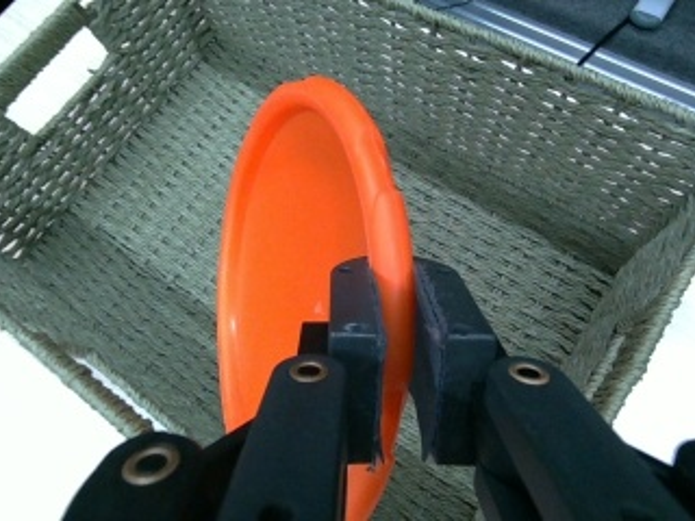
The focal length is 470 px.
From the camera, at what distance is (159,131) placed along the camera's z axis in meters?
0.391

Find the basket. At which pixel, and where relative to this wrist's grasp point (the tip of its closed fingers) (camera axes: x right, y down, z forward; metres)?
(535, 131), offset (0.103, -0.083, 0.166)

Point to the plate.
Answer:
(296,261)

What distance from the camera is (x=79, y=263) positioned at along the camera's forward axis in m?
0.362

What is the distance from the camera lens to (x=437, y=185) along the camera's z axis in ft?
1.131

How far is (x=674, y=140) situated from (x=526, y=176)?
0.100 metres

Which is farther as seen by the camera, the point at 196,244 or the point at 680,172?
the point at 196,244

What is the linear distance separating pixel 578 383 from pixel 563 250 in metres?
0.103

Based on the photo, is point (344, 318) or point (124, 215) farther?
point (124, 215)

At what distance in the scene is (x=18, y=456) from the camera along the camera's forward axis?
328 millimetres

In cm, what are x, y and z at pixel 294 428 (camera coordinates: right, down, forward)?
(-0.7, 2.1, 5.8)

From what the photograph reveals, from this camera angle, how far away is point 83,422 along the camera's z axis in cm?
32.8

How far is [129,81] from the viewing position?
358 mm

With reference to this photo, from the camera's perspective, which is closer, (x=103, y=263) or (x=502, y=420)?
(x=502, y=420)

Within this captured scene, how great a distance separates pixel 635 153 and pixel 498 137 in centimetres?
8.0

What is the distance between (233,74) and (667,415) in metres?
0.398

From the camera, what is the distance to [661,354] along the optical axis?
29.1cm

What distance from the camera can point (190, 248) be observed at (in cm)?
35.6

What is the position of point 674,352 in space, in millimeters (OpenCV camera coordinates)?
(200, 57, 289)
